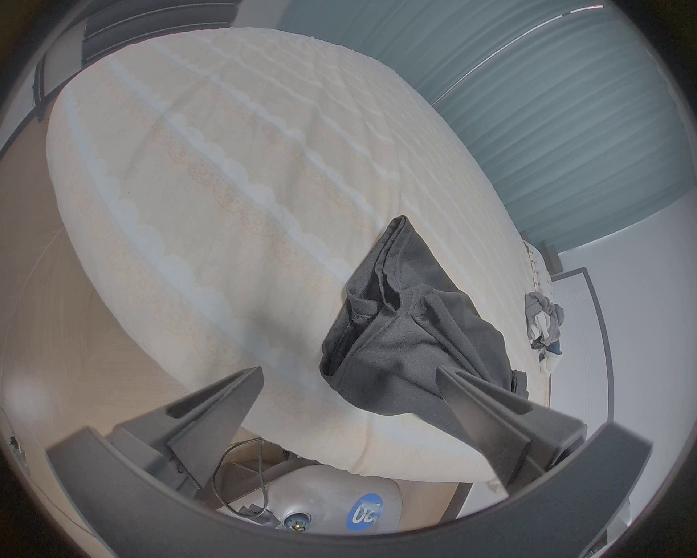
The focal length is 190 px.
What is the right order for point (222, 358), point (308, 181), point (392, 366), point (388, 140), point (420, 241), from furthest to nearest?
point (388, 140)
point (420, 241)
point (308, 181)
point (392, 366)
point (222, 358)

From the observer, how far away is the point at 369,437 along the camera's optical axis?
120mm

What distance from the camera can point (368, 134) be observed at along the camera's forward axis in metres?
0.224

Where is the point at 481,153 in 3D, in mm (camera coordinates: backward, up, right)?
(-1088, 968, 1023)

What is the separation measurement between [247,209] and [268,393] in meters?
0.120

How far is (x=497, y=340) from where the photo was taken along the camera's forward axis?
0.742 feet

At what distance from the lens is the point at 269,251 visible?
11.7cm

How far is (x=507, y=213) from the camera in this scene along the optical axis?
100.1cm

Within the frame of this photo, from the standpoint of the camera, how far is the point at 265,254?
4.54 inches

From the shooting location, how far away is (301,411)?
0.344 ft

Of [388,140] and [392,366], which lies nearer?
[392,366]

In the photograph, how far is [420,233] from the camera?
223 millimetres

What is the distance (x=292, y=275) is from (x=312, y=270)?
15mm

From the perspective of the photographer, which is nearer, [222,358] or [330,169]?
[222,358]

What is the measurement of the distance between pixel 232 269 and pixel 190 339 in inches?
1.88

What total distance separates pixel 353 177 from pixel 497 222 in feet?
2.389

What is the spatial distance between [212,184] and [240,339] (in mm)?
106

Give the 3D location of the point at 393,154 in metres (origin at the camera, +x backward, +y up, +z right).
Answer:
(-0.241, 0.182, 0.067)

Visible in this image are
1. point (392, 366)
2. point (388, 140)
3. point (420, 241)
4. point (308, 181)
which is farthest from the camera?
point (388, 140)

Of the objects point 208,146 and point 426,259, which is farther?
point 426,259

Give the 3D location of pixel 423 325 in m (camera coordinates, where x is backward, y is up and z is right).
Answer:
(-0.136, -0.035, 0.058)

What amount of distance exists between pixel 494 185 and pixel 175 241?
186.1 centimetres

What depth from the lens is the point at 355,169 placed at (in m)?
0.189
